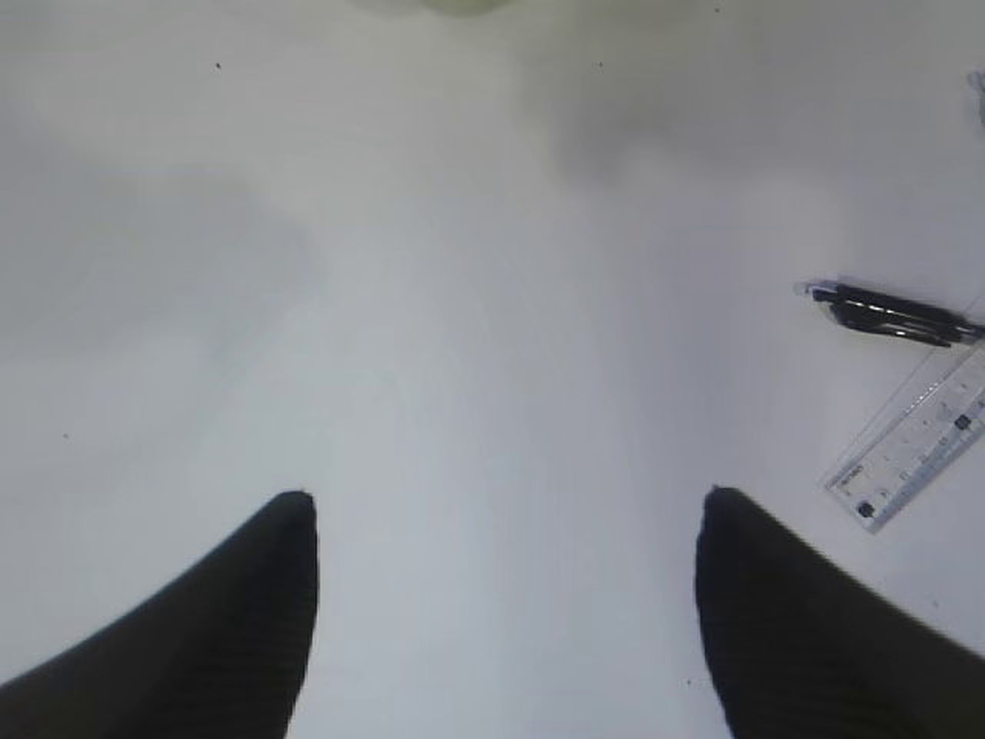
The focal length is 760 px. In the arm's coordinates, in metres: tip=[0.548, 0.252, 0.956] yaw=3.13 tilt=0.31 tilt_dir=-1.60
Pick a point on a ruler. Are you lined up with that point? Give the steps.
Ruler: pixel (884, 476)
Spot straight below the gripper: (496, 397)
Error right in the picture ≈ 0.154 m
Error up in the picture ≈ -0.030 m
Picture right, in the arm's axes = (cos(yaw), sin(yaw)) = (cos(3.13), sin(3.13)) = (-1.000, 0.012)
Picture up, in the arm's axes = (-sin(yaw), cos(yaw)) = (-0.012, -1.000)
Move = error right · picture right + error up · picture up = 0.154 · (-1.000, 0.012) + (-0.030) · (-0.012, -1.000) = (-0.154, 0.032) m
New position = tip + move = (0.548, 0.252) + (-0.154, 0.032) = (0.394, 0.284) m
Length of the move = √((-0.154)² + 0.032²) = 0.157 m
Lined up (within 0.02 m)? 0.157 ≥ 0.02, so no
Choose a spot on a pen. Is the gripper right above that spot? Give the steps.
Pen: pixel (867, 311)
Spot straight below the gripper: (496, 397)
Error right in the picture ≈ 0.144 m
Error up in the picture ≈ 0.036 m
Picture right, in the arm's axes = (cos(yaw), sin(yaw)) = (cos(3.13), sin(3.13)) = (-1.000, 0.012)
Picture up, in the arm's axes = (-sin(yaw), cos(yaw)) = (-0.012, -1.000)
Move = error right · picture right + error up · picture up = 0.144 · (-1.000, 0.012) + 0.036 · (-0.012, -1.000) = (-0.144, -0.034) m
New position = tip + move = (0.548, 0.252) + (-0.144, -0.034) = (0.404, 0.218) m
Length of the move = √((-0.144)² + (-0.034)²) = 0.148 m
Lined up (within 0.02 m)? 0.148 ≥ 0.02, so no
